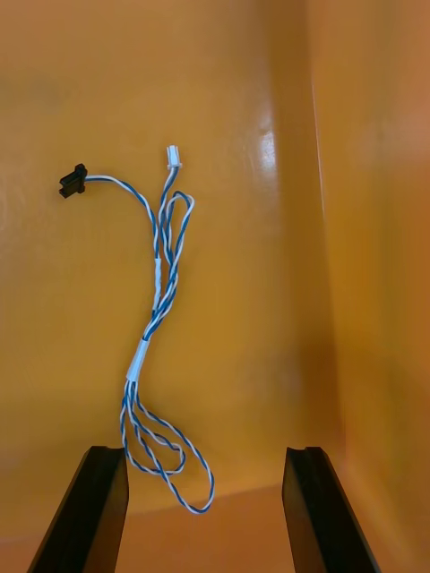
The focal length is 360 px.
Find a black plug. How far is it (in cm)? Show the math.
Location: (75, 182)
Endpoints: (61, 194), (87, 172)
Size in the image = √((87 - 61)² + (194 - 172)²) = 34 px
Physical size ≈ 1.3 cm
Depth = focal length × physical size / size in the image = 360 × 1.3 / 34 = 13.8 cm
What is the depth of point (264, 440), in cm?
18.0
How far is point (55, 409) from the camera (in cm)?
16.5
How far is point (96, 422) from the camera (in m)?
0.168
